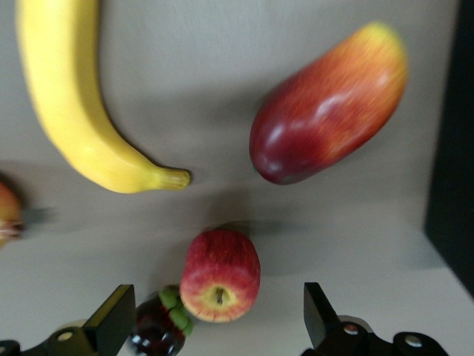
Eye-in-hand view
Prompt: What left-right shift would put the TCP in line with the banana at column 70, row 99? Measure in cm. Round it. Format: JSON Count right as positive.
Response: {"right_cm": -10}

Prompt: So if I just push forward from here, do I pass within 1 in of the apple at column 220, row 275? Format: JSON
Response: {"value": true}

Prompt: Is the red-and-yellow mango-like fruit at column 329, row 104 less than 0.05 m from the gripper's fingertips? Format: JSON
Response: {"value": false}

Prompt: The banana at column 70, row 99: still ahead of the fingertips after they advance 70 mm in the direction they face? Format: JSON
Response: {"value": false}

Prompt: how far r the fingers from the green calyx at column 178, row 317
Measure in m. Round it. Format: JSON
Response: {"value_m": 0.14}

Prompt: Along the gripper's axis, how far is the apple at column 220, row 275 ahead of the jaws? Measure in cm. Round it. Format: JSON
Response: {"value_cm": 5}

